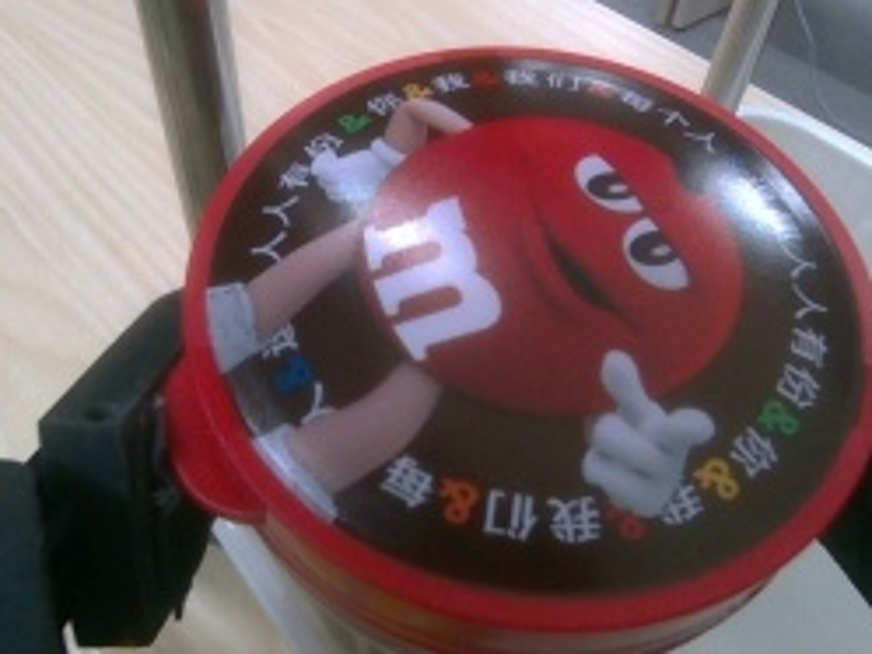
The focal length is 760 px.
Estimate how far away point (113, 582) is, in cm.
6.9
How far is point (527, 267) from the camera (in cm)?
7.4
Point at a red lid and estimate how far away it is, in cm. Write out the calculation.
Pixel: (534, 327)
Edges: (214, 203), (834, 512)
Apparent size = √((834 − 214)² + (512 − 203)²) = 693 px
Actual size ≈ 6.4 cm
Depth = focal length × actual size ÷ apparent size = 760 × 6.4 ÷ 693 = 7.0 cm
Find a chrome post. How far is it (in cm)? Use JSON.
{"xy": [173, 26], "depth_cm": 10.1}
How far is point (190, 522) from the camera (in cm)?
7.8
